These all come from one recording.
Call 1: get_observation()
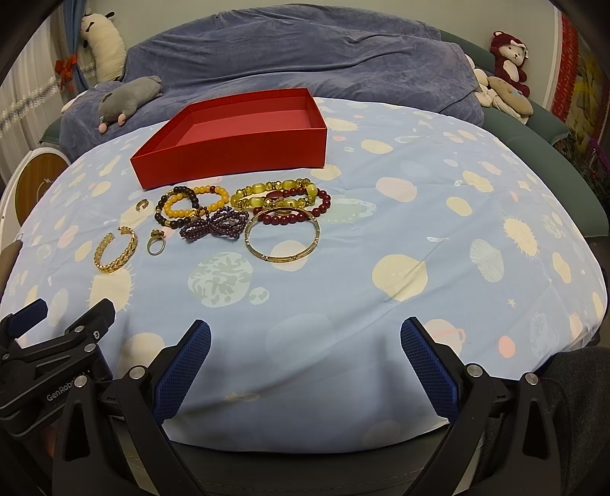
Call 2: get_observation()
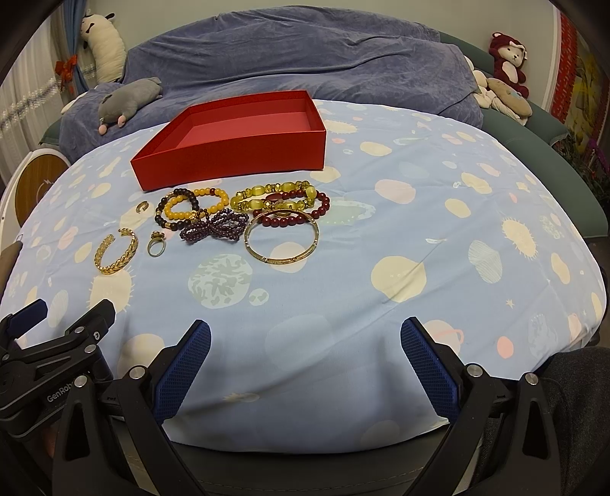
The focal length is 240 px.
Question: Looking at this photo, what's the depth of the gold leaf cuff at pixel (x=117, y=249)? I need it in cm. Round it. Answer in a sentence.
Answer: The gold leaf cuff at pixel (x=117, y=249) appears at a camera distance of 19 centimetres.

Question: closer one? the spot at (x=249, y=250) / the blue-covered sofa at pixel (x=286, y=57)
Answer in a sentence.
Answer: The spot at (x=249, y=250) and the blue-covered sofa at pixel (x=286, y=57) differ in depth, and the closer of them is the spot at (x=249, y=250).

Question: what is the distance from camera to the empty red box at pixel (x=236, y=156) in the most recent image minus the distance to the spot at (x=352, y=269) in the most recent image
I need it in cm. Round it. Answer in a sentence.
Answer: Relative to the camera, the empty red box at pixel (x=236, y=156) in the most recent image is deeper than the spot at (x=352, y=269) in the most recent image by 6 centimetres.

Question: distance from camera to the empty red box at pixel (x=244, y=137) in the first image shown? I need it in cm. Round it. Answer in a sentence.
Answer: In camera coordinates, the empty red box at pixel (x=244, y=137) in the first image shown has a depth of 22 centimetres.

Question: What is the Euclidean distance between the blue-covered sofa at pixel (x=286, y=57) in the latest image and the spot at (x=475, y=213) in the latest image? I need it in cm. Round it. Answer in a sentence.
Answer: The vector from the blue-covered sofa at pixel (x=286, y=57) in the latest image to the spot at (x=475, y=213) in the latest image has a length of 127 centimetres.

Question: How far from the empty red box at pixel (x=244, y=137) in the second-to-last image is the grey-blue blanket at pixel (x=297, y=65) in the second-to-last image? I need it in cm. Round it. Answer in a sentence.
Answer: In the real scene, the grey-blue blanket at pixel (x=297, y=65) in the second-to-last image and the empty red box at pixel (x=244, y=137) in the second-to-last image are separated by 114 centimetres, point to point.

